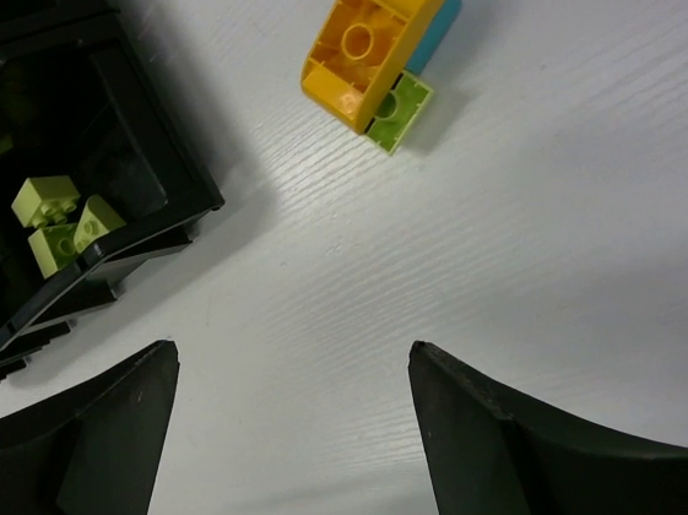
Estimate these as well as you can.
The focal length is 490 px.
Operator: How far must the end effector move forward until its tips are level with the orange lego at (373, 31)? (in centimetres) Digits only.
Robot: 10.8
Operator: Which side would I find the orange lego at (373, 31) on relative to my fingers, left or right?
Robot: right
